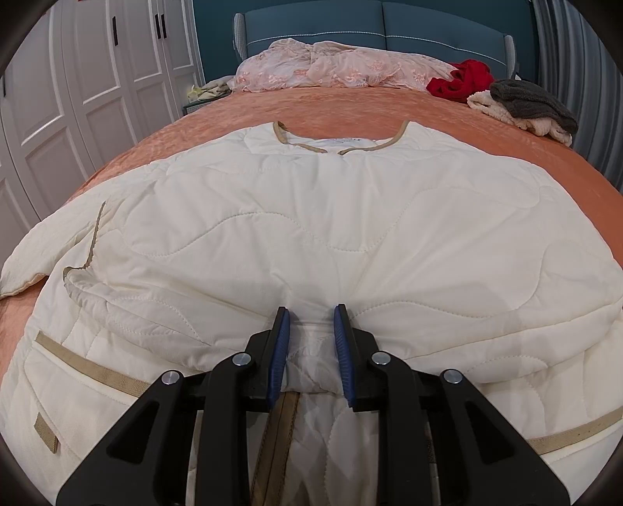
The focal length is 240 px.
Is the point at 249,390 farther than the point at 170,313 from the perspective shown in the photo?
No

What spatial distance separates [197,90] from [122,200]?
69.10 inches

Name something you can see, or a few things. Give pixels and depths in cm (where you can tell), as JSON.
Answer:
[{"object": "pink blanket", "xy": [343, 70], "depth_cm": 83.3}, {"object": "cream quilted jacket", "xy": [312, 218], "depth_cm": 14.1}, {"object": "orange bed cover", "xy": [506, 132]}, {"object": "red garment", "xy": [463, 80], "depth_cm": 71.0}]

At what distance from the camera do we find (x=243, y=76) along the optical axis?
0.965m

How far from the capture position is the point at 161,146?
1.359 ft

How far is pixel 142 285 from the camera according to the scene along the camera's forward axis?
0.375 ft

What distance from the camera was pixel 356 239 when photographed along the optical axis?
133mm

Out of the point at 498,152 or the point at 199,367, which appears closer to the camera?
the point at 199,367

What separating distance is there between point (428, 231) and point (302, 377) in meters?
0.101

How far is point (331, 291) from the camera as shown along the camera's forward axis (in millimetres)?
121

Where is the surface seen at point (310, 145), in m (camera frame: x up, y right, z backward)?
(0.121, -0.002, -0.252)

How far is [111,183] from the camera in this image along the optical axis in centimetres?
23.2

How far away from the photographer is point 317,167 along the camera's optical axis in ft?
0.547

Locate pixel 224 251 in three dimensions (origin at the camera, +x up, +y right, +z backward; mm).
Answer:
(1, -50, -131)

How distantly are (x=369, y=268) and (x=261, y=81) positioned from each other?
1170 mm

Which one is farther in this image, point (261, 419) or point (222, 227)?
point (222, 227)

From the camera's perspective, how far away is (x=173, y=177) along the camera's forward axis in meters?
0.174

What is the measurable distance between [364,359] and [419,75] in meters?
1.220
